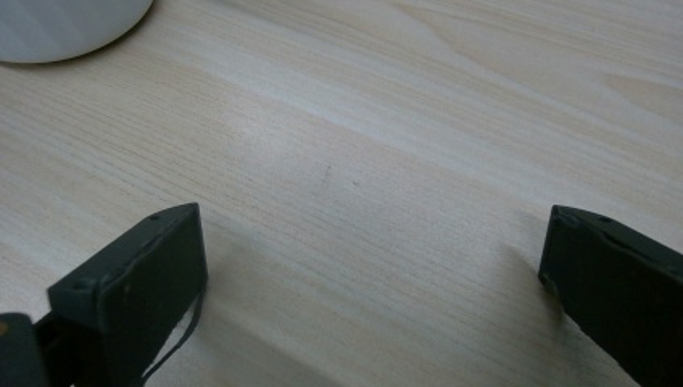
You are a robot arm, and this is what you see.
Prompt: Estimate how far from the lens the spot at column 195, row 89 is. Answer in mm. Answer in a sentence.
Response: The depth of the spot at column 195, row 89 is 127mm.

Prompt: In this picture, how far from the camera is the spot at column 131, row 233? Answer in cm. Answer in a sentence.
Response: In this image, the depth of the spot at column 131, row 233 is roughly 6.8cm.

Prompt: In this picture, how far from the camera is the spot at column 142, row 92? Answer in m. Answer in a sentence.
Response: The estimated depth of the spot at column 142, row 92 from the camera is 0.127m.

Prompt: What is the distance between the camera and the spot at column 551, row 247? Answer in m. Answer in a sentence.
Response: The z-distance from the camera to the spot at column 551, row 247 is 0.080m.

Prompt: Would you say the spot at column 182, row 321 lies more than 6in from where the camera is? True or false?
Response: false

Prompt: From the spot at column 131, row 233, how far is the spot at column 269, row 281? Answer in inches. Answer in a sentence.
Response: The distance of the spot at column 131, row 233 from the spot at column 269, row 281 is about 1.6in.

